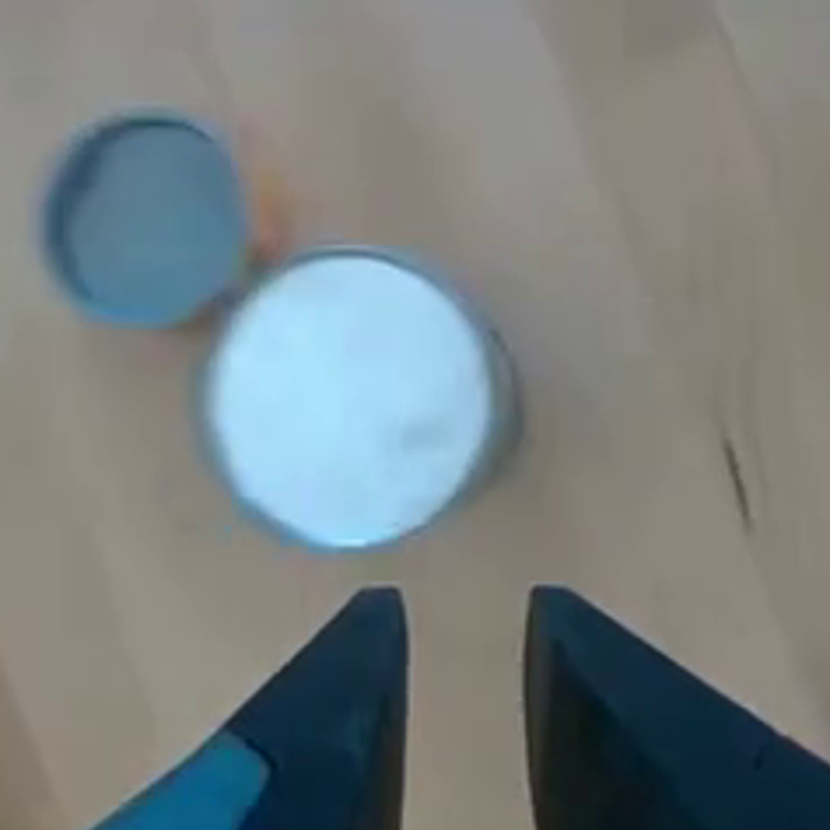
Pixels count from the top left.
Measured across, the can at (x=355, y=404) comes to 68 mm.
